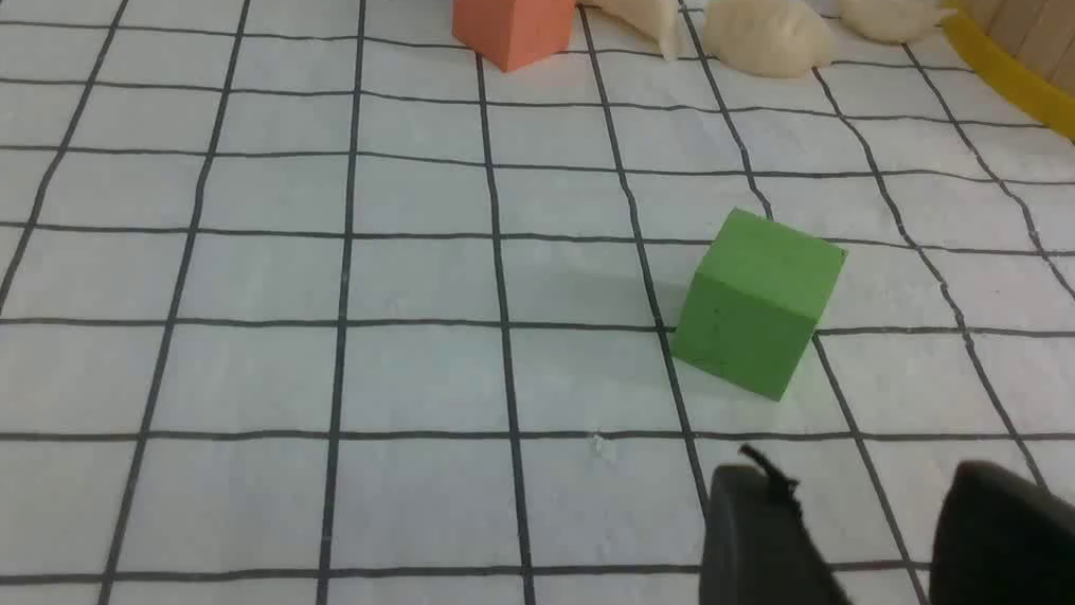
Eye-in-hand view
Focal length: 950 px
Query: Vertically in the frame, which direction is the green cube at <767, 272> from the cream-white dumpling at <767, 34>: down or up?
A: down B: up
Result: A
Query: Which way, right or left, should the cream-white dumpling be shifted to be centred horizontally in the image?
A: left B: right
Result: A
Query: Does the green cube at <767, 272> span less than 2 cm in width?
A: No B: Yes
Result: A
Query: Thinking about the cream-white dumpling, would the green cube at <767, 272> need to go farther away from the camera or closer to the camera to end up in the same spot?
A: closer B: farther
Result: B
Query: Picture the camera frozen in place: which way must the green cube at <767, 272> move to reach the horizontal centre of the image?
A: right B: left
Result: B
